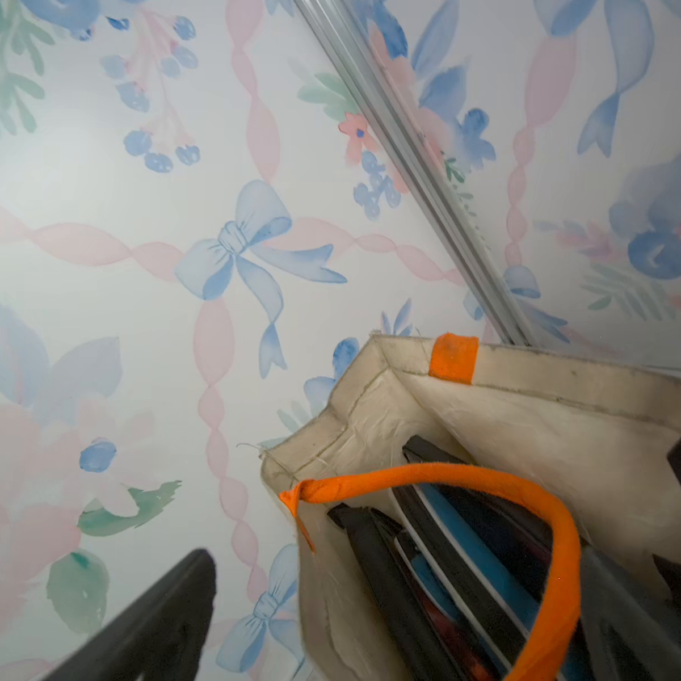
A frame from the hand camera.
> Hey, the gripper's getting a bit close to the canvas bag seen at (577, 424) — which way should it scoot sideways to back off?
left
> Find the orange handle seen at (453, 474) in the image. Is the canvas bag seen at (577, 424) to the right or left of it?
right
